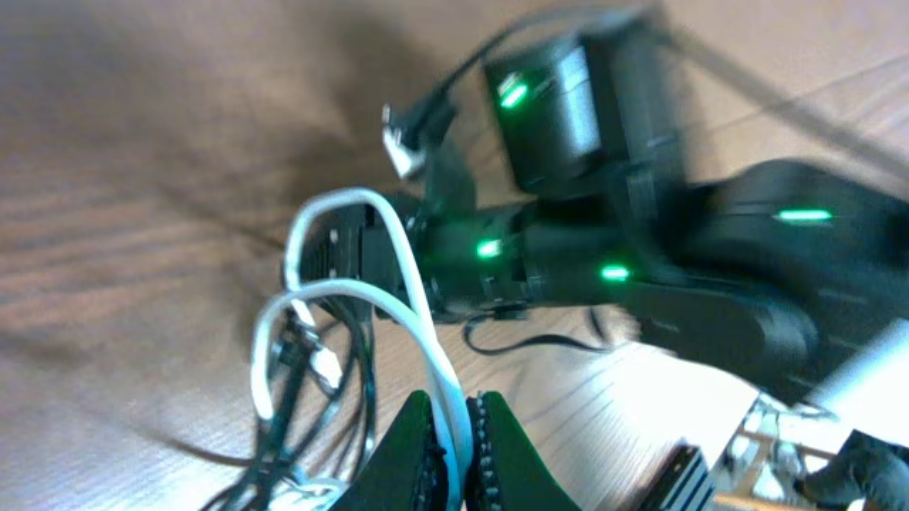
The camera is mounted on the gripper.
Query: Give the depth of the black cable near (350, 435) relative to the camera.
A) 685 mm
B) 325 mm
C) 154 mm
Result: B) 325 mm
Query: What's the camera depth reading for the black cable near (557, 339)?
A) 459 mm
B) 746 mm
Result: A) 459 mm
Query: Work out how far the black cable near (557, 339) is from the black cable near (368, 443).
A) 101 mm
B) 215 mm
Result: B) 215 mm
